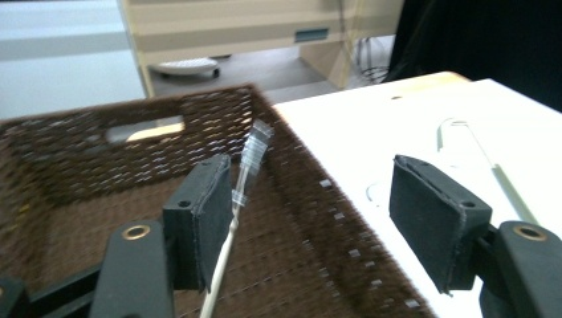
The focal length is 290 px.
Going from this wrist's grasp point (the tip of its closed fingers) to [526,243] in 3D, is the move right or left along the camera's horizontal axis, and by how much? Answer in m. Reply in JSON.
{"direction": "right", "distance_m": 0.042}

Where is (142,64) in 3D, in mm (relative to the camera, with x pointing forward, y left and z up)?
(1307, 634, 434)

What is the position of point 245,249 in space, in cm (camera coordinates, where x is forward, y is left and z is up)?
(30.5, 3.8, -9.6)

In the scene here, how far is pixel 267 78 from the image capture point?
1940 millimetres

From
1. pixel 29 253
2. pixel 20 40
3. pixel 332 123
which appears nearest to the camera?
pixel 29 253

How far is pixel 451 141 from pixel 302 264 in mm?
359

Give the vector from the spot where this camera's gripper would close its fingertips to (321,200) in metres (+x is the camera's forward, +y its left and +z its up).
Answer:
(0.138, -0.025, -0.029)

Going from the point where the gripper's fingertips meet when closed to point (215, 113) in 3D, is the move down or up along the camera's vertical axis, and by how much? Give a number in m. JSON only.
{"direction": "up", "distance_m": 0.064}

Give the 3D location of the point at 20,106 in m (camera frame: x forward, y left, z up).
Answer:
(1.130, 1.032, 0.208)

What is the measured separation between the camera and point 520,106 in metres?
0.59

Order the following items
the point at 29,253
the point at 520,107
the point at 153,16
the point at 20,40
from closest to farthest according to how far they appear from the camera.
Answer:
the point at 29,253 < the point at 520,107 < the point at 20,40 < the point at 153,16

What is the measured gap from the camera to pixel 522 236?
0.203 ft

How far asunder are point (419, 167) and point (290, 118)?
0.47 m

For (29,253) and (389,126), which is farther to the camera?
(389,126)

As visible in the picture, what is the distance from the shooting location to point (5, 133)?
267 millimetres

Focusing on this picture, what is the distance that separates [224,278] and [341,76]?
5.745 ft

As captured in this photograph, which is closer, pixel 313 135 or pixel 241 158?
pixel 241 158

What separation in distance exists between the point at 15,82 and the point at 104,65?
1.002 feet

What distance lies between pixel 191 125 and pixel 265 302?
0.711ft

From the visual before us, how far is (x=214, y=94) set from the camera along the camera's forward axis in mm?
340

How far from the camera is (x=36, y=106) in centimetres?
115.5

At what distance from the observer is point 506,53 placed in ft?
3.61

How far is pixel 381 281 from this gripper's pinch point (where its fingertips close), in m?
0.12

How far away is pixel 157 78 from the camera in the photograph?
186.6 cm

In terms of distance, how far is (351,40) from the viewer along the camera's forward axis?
1.69 metres

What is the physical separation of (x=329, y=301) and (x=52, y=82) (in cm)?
136.6

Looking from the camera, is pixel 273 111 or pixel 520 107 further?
pixel 520 107
